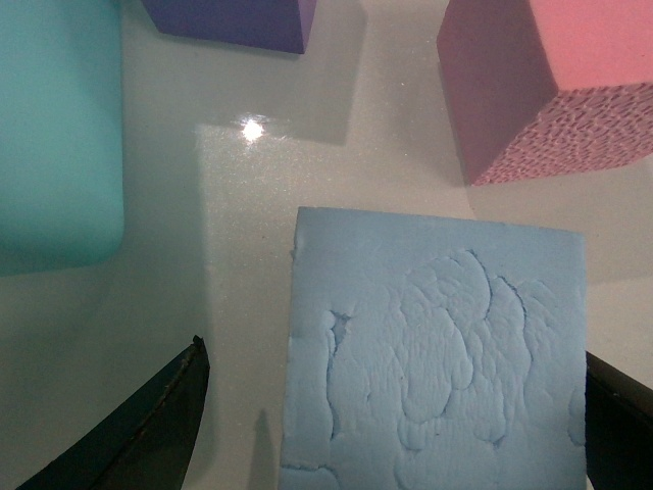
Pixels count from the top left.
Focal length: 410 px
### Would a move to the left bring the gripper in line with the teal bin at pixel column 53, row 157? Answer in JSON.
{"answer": true}

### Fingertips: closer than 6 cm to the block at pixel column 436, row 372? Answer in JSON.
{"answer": true}

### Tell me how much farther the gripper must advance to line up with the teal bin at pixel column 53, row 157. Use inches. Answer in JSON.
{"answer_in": 0.9}

